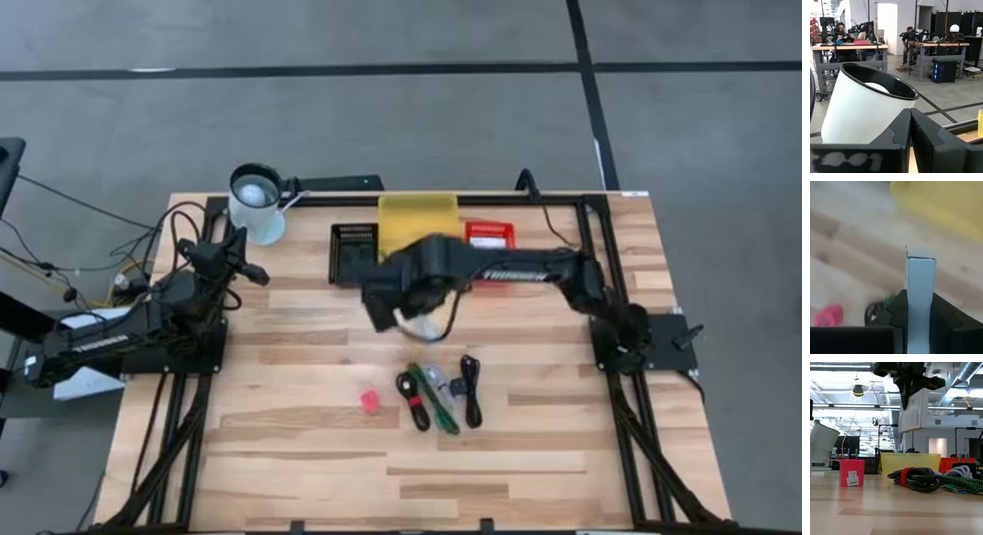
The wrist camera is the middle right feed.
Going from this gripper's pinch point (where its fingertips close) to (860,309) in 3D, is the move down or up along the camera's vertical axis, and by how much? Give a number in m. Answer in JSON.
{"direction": "down", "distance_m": 0.059}

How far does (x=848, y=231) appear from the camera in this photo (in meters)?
0.275

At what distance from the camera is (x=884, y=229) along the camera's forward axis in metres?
0.271

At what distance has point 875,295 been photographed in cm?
28.8

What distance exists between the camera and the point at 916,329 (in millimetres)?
86

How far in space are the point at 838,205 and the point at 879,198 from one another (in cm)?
7.2

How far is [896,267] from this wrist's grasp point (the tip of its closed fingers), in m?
0.172

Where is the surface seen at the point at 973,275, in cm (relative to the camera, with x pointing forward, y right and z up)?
(27.2, 13.6, -1.5)

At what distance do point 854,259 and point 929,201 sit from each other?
16.2 centimetres

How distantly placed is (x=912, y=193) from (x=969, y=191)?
0.308 ft

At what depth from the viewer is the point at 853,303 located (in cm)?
29.3

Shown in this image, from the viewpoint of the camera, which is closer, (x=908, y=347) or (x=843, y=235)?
(x=908, y=347)

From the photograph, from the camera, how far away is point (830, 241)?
28.0 centimetres

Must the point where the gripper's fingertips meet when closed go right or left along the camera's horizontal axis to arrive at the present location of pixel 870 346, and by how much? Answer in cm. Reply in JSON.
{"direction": "left", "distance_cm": 2.0}

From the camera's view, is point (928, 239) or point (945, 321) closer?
point (945, 321)

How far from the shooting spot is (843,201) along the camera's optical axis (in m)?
0.269

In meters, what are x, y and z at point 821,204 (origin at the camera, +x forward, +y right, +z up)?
(0.272, -0.129, 0.108)

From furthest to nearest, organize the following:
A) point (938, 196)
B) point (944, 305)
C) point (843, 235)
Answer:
point (843, 235) > point (938, 196) > point (944, 305)

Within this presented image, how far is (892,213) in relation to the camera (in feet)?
0.875

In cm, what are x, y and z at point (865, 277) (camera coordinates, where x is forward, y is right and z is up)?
(28.5, -5.7, -1.9)

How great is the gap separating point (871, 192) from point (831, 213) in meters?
0.078

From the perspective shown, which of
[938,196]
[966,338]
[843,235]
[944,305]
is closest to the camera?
[966,338]

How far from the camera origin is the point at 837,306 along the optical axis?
0.964 feet

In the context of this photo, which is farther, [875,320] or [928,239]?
[928,239]

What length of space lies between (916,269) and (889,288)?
21.0 cm

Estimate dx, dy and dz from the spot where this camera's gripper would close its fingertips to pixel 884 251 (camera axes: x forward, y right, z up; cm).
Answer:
(16.8, -3.5, 4.7)

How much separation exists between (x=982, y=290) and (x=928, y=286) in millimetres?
238
